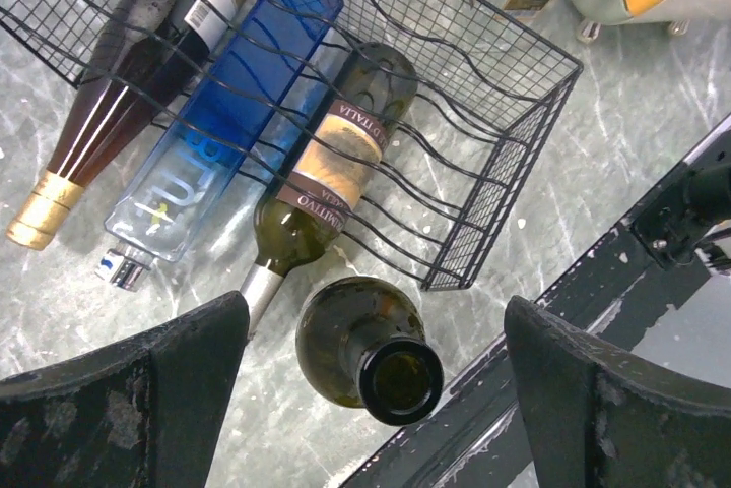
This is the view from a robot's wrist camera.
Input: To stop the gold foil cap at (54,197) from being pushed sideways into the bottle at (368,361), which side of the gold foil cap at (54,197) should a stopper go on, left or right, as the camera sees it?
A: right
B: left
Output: A
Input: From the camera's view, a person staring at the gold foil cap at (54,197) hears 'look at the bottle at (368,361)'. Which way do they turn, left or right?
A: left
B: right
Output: B
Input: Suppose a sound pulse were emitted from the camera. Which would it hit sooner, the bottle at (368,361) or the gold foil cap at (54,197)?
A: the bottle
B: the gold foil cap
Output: A
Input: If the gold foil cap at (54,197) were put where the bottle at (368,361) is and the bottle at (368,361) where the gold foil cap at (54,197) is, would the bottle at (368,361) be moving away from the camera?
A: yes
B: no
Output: A
